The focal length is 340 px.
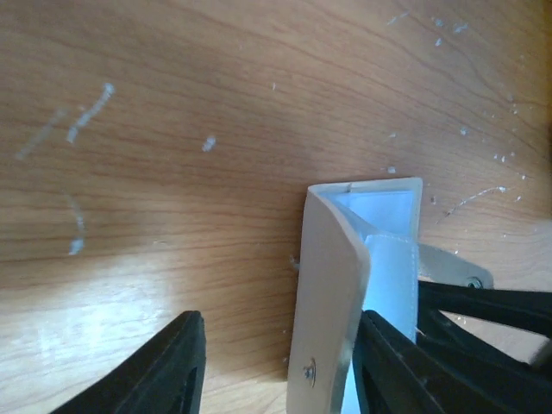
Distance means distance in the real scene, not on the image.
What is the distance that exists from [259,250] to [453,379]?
0.094m

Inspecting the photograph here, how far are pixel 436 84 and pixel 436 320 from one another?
0.406 ft

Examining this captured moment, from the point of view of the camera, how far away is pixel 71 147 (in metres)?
0.098

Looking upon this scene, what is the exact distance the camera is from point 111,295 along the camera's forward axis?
0.373 feet

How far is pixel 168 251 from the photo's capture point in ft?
0.398

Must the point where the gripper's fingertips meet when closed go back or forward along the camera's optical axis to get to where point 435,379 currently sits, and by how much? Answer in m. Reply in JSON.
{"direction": "back", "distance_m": 0.037}

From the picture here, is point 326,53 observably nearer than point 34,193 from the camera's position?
No

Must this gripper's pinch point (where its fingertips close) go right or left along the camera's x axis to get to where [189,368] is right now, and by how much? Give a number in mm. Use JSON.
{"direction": "left", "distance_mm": 22}

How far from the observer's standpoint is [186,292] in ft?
0.423

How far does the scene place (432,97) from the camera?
184mm

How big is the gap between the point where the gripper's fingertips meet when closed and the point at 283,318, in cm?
6.8

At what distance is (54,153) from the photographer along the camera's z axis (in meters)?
0.096

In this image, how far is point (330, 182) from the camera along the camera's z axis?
158 mm

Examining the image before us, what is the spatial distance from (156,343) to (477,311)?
0.128 meters

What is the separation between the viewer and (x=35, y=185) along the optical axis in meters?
0.095

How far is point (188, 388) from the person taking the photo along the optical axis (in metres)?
0.085

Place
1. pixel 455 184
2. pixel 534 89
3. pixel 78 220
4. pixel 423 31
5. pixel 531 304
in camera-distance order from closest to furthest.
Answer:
pixel 78 220, pixel 531 304, pixel 423 31, pixel 455 184, pixel 534 89

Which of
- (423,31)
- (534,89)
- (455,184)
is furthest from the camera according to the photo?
(534,89)

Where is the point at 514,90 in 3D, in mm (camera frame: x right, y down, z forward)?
(168, -81, 232)

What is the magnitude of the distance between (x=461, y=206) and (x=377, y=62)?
12.7 centimetres

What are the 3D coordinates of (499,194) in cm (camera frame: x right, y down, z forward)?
(17.4, -1.0, 25.7)

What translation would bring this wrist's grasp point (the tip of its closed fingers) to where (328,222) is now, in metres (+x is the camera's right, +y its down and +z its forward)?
(0.017, -0.030, 0.021)

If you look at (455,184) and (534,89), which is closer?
(455,184)

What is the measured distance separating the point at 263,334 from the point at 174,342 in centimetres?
8.9

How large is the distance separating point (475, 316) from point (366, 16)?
0.137m

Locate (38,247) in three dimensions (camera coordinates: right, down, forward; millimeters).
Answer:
(-69, 12, 99)

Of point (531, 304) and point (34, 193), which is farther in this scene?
point (531, 304)
